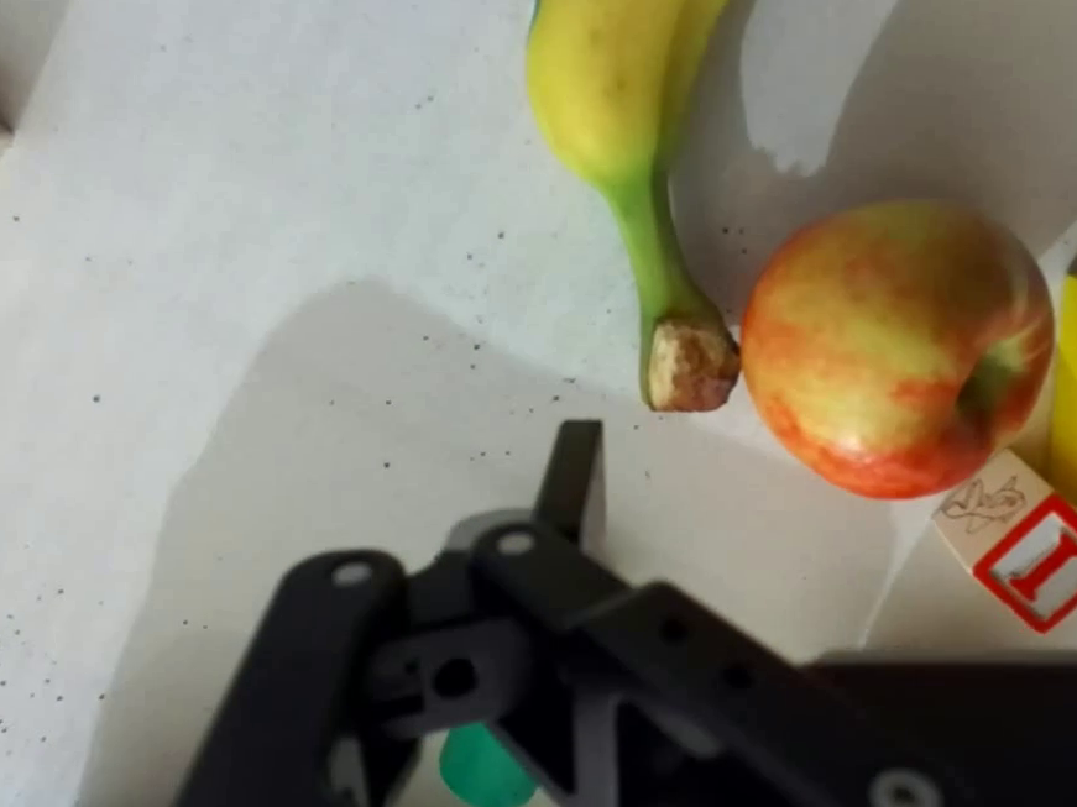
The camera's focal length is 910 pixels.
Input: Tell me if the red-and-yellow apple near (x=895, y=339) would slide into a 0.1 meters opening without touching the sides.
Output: yes
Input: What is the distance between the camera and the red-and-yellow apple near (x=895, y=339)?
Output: 17.6 centimeters or so.
